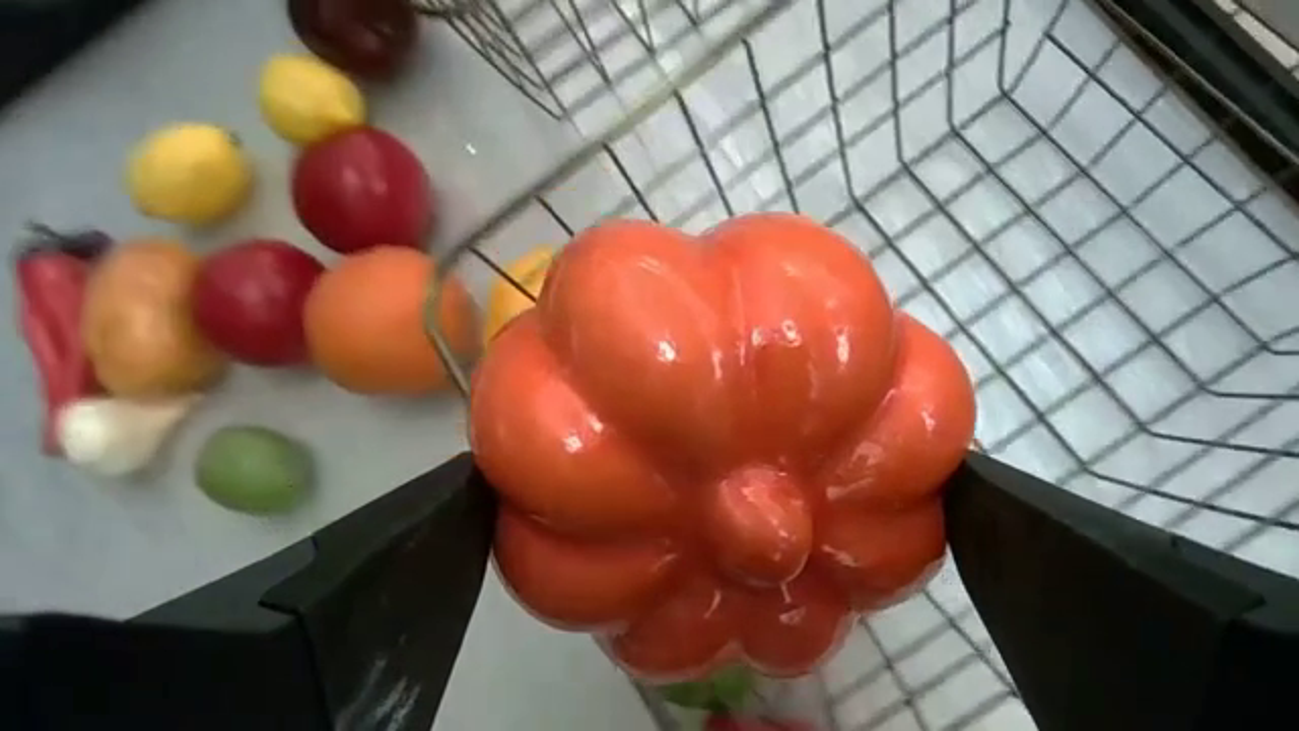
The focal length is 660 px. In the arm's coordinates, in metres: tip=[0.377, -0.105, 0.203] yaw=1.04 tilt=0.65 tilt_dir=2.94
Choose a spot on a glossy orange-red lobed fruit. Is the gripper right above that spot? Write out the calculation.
Glossy orange-red lobed fruit: at (721, 435)
Spot straight below the gripper: (720, 480)
Error right in the picture ≈ 0.004 m
Error up in the picture ≈ 0.003 m
Picture right, in the arm's axes = (cos(yaw), sin(yaw)) = (cos(1.04), sin(1.04)) = (0.506, 0.862)
Picture up, in the arm's axes = (-sin(yaw), cos(yaw)) = (-0.862, 0.506)
Move = error right × picture right + error up × picture up = 0.004 × (0.506, 0.862) + 0.003 × (-0.862, 0.506) = (-0.001, 0.005) m
Target = tip + move = (0.377, -0.105) + (-0.001, 0.005) = (0.376, -0.100) m
Length of the move = √((-0.001)² + 0.005²) = 0.005 m
Lined up (within 0.02 m)? 0.005 < 0.02, so yes
